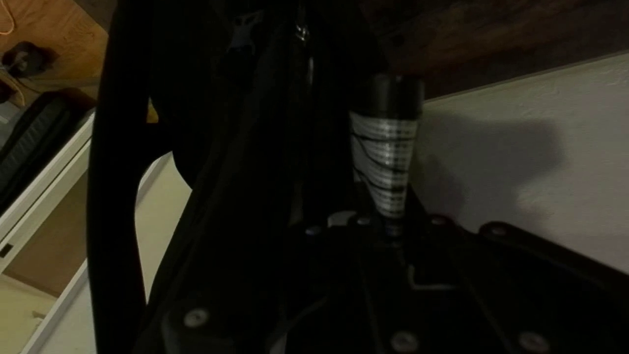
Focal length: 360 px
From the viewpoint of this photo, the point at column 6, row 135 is 6.1 ft away.
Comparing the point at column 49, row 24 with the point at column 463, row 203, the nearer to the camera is the point at column 463, row 203.
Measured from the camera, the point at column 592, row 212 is 1.0 ft away.
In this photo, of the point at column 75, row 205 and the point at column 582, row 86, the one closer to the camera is the point at column 582, row 86.
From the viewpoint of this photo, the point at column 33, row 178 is 6.1 ft away.
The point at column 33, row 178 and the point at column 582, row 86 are 7.4 ft apart.
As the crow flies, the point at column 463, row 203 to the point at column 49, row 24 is 6.8 ft.
